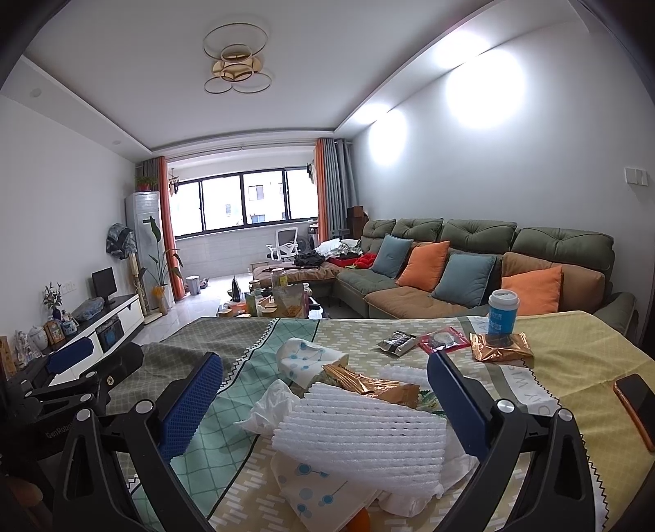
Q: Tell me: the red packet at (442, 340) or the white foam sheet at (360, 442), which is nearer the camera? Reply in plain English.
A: I'd say the white foam sheet.
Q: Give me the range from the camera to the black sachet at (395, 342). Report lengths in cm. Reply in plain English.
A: I'd say 38.3 cm.
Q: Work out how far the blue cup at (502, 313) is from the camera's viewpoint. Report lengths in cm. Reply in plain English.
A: Close to 33.8 cm.
